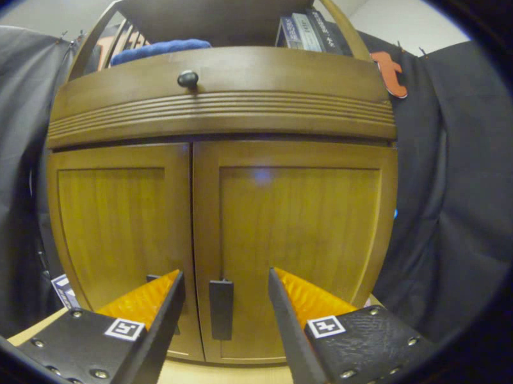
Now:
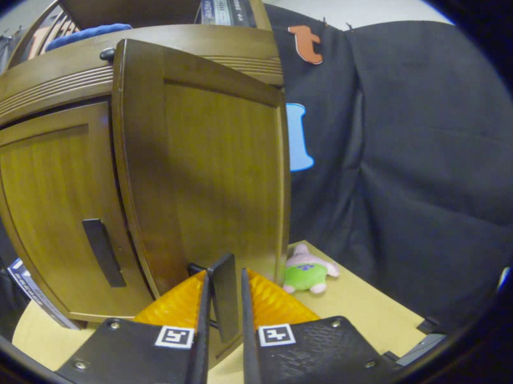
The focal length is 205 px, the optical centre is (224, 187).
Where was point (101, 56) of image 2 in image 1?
[179, 81]
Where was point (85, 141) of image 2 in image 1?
[159, 187]
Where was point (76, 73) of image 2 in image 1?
[150, 100]
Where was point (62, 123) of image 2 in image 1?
[131, 161]
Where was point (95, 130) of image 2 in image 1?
[171, 177]
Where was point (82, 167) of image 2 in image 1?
[153, 216]
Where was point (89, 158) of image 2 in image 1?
[162, 208]
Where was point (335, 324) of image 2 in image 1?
on the gripper
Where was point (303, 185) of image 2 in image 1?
hidden
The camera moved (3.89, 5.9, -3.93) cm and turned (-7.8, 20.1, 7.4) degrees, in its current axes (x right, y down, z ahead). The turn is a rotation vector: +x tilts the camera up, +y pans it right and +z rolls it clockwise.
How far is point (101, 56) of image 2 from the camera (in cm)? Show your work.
In image 1: (179, 81)
Lens distortion: too large to triangulate
Depth by eye ≈ 19.3 cm
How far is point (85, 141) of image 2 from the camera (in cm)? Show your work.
In image 1: (159, 187)
Lens distortion: too large to triangulate
Depth by eye ≈ 23.2 cm
